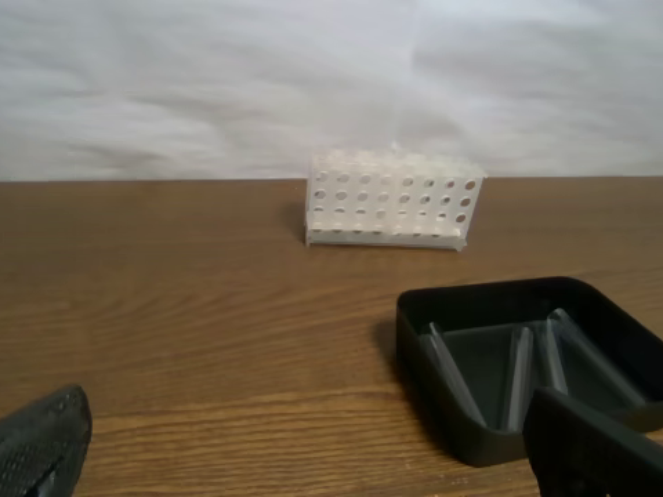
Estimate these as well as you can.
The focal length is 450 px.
Seen from the camera, point (323, 374) lies at a depth of three hundred thirty-four millimetres.
The segment joining point (435, 434) and point (438, 163) has a length of two hundred ninety-four millimetres.
The z-distance from the camera to point (375, 22) is five hundred sixty-four millimetres.
